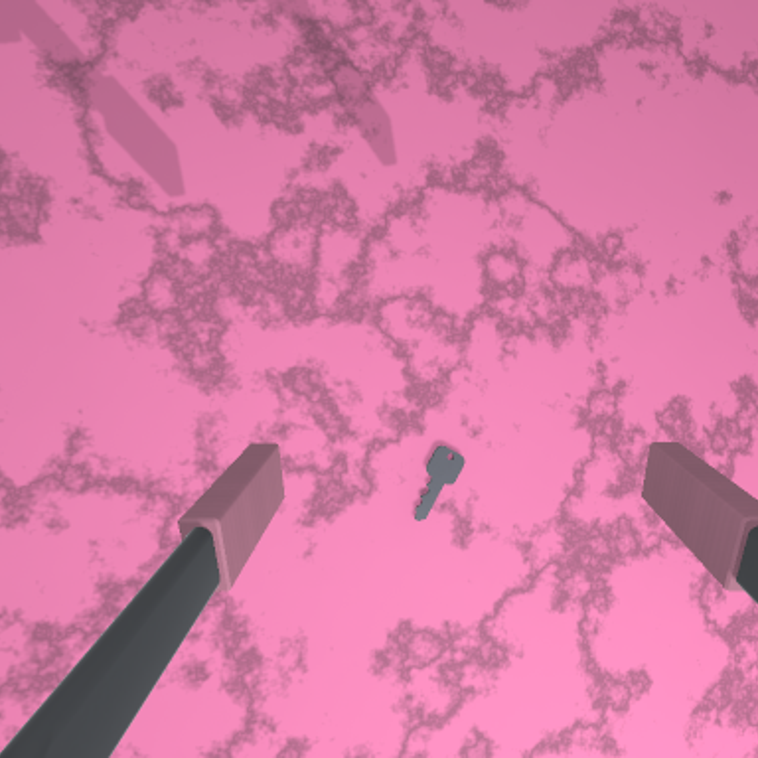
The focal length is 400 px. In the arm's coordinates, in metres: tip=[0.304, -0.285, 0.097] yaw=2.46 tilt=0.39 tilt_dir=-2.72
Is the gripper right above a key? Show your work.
Key: pixel (441, 476)
Going straight down, the gripper lands at: (404, 434)
Gap right in the picture ≈ 0.020 m
Gap up in the picture ≈ -0.023 m
Picture right, in the arm's axes = (cos(yaw), sin(yaw)) = (cos(2.46), sin(2.46)) = (-0.777, 0.630)
Picture up, in the arm's axes = (-sin(yaw), cos(yaw)) = (-0.630, -0.777)
Move = gap right · picture right + gap up · picture up = 0.020 · (-0.777, 0.630) + (-0.023) · (-0.630, -0.777) = (-0.001, 0.030) m
New position = tip + move = (0.304, -0.285) + (-0.001, 0.030) = (0.303, -0.255) m
Distance to move = √((-0.001)² + 0.030²) = 0.030 m
Lined up (within 0.02 m)? 0.030 ≥ 0.02, so no
